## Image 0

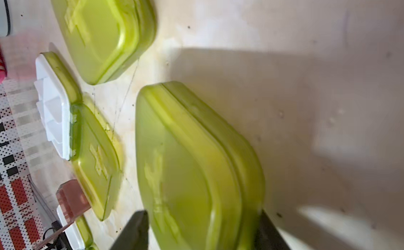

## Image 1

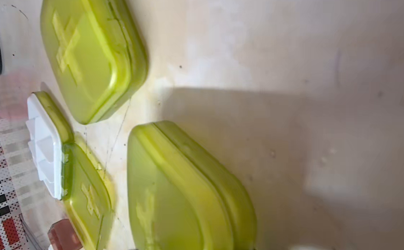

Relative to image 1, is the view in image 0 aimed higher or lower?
lower
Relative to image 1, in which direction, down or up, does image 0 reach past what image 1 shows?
down
